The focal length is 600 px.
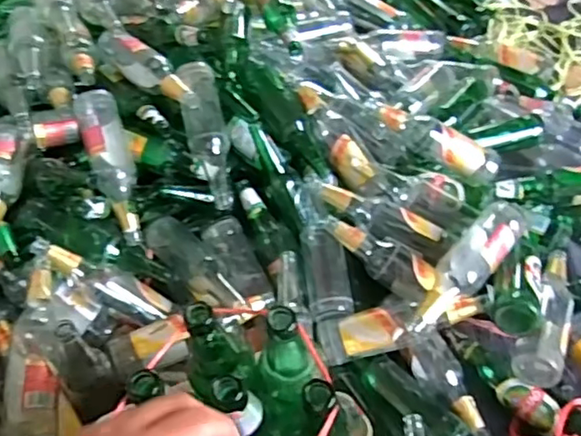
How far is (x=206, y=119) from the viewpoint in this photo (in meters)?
1.032

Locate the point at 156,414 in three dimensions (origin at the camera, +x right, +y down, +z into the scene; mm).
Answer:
(-79, 116, 354)

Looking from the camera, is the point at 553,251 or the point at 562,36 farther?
the point at 562,36

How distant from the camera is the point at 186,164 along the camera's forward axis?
103.5 centimetres

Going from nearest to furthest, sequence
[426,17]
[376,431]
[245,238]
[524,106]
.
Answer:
[376,431], [245,238], [524,106], [426,17]

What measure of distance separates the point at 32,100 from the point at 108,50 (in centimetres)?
16.7

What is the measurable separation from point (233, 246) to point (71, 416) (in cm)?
36.6

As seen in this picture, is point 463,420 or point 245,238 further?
point 245,238

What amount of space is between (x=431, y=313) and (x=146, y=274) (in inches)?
18.79

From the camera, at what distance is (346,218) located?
102.0 cm

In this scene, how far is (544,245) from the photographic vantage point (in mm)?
1054

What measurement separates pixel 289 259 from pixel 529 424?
1.423ft

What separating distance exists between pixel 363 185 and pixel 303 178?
0.360 ft

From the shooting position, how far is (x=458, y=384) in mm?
909

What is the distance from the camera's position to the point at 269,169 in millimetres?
1044

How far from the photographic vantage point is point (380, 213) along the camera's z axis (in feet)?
3.390

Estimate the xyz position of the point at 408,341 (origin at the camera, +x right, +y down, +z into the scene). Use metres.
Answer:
(0.186, 0.195, 0.951)

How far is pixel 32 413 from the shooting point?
769 millimetres

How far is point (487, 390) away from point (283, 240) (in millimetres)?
405

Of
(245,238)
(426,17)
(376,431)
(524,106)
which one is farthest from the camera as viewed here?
(426,17)

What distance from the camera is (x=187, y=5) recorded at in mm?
1126

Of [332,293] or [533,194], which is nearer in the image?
[332,293]

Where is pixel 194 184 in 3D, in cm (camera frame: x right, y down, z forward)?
(-17.0, -5.9, 107.1)
